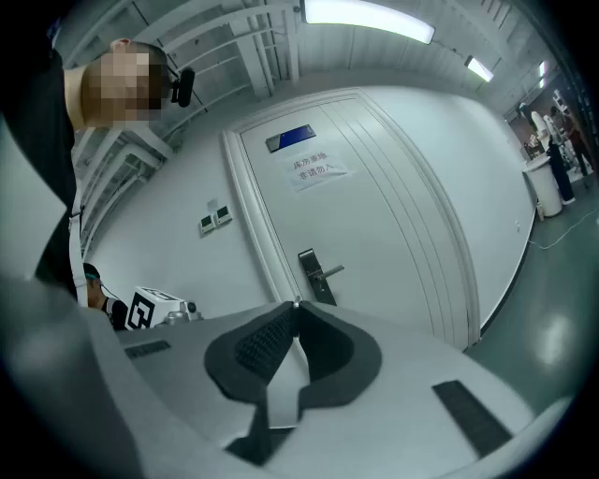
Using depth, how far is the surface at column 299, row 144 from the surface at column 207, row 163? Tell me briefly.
61.4 cm or so.
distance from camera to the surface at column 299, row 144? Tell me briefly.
74.9 cm.
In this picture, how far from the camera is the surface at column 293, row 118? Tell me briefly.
Close to 78.4 cm.
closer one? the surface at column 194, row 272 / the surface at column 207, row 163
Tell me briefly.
Looks like the surface at column 194, row 272.
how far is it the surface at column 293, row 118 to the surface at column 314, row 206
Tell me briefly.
Close to 65.9 cm.
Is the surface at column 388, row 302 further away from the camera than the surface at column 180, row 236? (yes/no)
no
